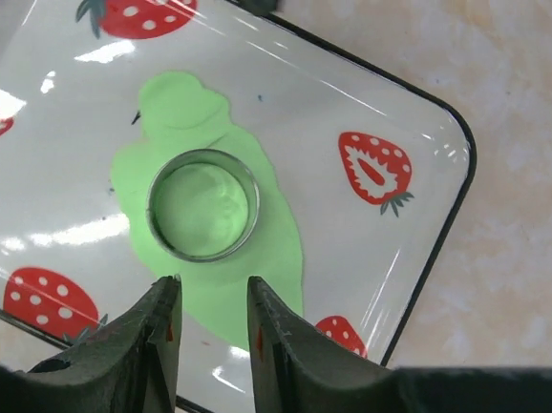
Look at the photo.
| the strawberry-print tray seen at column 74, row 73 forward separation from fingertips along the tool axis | 19.4 centimetres |
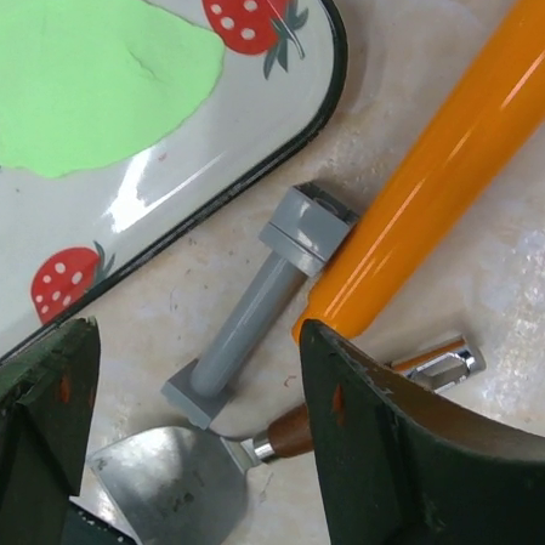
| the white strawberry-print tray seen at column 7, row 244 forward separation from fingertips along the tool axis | 15.5 centimetres |
